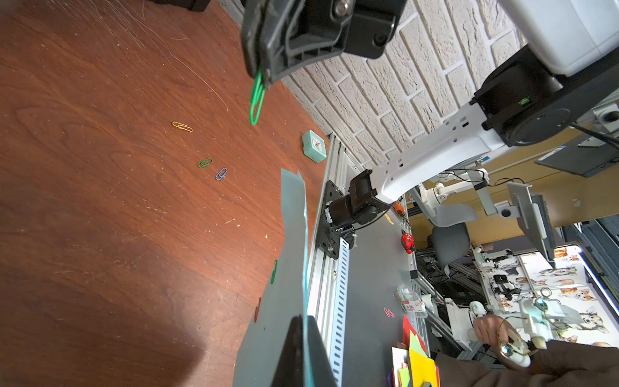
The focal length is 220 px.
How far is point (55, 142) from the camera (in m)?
0.218
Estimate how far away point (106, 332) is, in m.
0.199
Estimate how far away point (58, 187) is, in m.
0.208
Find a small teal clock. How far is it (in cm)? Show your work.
Position in the image: (314, 146)
Opposite edges: (301, 137), (326, 157)
Span in the image = √((326 − 301)² + (157 − 137)²) = 32 px
True span ≈ 7.8 cm
Distance from the camera = focal length × true span / span in the image = 220 × 7.8 / 32 = 53.6 cm
